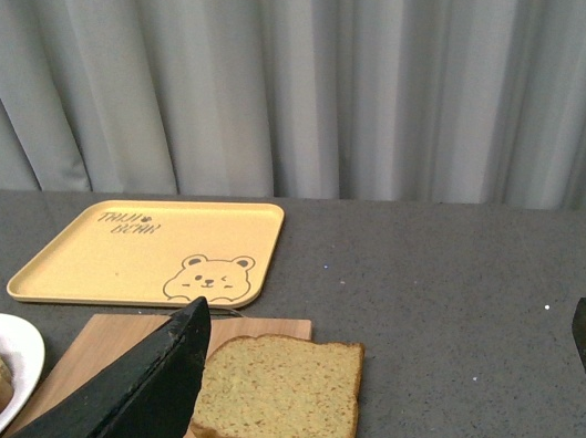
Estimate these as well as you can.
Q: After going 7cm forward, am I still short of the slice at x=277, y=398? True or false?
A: True.
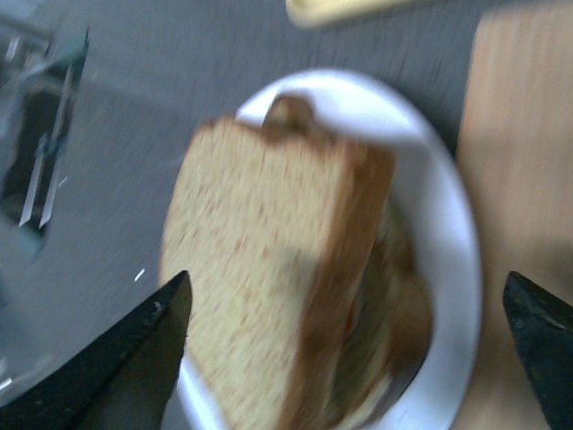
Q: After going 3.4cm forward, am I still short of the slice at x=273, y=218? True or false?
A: True.
